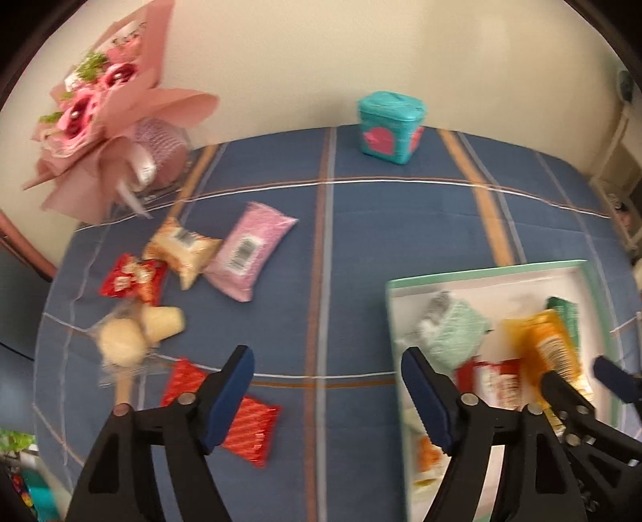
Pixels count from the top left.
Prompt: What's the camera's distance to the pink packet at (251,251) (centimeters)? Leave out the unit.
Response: 22.5

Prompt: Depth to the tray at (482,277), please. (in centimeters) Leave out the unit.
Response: 20.0

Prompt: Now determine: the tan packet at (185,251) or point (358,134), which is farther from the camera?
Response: point (358,134)

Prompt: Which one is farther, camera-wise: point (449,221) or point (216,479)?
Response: point (449,221)

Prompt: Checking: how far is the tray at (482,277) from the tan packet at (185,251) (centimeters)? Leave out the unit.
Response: 30.2

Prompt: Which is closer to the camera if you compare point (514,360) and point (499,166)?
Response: point (514,360)

